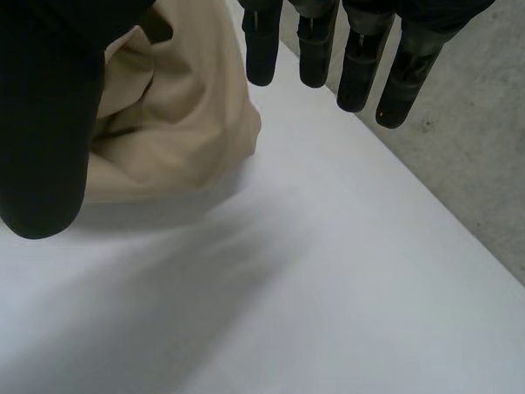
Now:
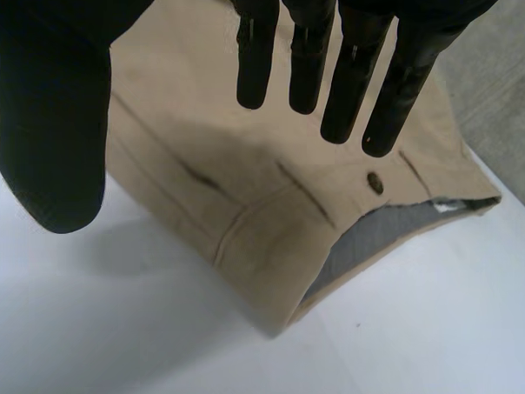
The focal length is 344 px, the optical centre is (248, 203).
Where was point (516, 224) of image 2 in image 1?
[364, 157]
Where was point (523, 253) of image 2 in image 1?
[362, 181]
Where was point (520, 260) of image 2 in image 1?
[356, 188]
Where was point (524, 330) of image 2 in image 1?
[341, 243]
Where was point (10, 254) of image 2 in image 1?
out of view
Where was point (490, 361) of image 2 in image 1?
[302, 271]
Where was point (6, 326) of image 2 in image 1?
out of view
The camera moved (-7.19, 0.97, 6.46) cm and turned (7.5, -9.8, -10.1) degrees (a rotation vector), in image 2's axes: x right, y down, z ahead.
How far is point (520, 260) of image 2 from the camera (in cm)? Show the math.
Match in image 1: (356, 188)
Lens distortion: small
Without the rotation = (356, 188) rotated by (-7.5, 9.8, 10.1) degrees = (423, 260)
Parallax in x = 423 - 520 = -97 px
Pixels from centre = 423 - 248 = 175 px
Depth = (focal length * move right - pixels from centre * move ahead) / parallax = (344 * (-7.19) - 175 * 6.46) / (-97) = (-2473.36 - 1130.5) / (-97) = -3603.86 / (-97) = 37.2 cm
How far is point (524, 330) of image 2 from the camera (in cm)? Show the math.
Match in image 1: (341, 243)
Lens distortion: small
Without the rotation = (341, 243) rotated by (-7.5, 9.8, 10.1) degrees = (398, 316)
Parallax in x = 398 - 524 = -126 px
Pixels from centre = 398 - 248 = 150 px
Depth = (focal length * move right - pixels from centre * move ahead) / parallax = (344 * (-7.19) - 150 * 6.46) / (-126) = (-2473.36 - 969) / (-126) = -3442.36 / (-126) = 27.3 cm
